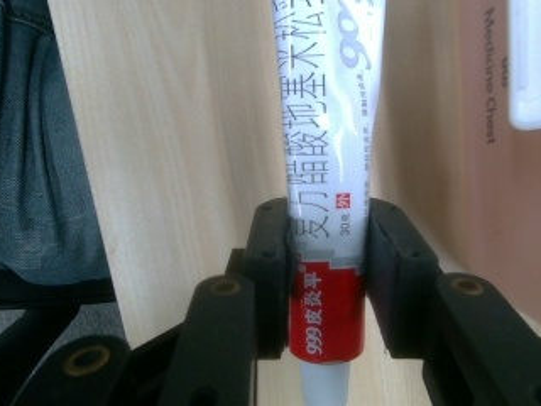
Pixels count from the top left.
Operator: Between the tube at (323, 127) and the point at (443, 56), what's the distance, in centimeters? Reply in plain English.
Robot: The straight-line distance between the tube at (323, 127) and the point at (443, 56) is 15.2 centimeters.
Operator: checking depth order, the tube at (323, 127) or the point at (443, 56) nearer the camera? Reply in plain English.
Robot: For the tube at (323, 127) versus the point at (443, 56), closer to the camera is the tube at (323, 127).
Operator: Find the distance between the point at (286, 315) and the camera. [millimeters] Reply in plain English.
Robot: The range from the camera to the point at (286, 315) is 75 millimeters.
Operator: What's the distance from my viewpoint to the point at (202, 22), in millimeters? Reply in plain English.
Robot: From the lens, the point at (202, 22) is about 186 millimeters away.
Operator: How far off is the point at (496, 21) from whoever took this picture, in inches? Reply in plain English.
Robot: The point at (496, 21) sits 5.6 inches from the camera.
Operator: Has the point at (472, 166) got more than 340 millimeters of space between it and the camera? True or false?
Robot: false
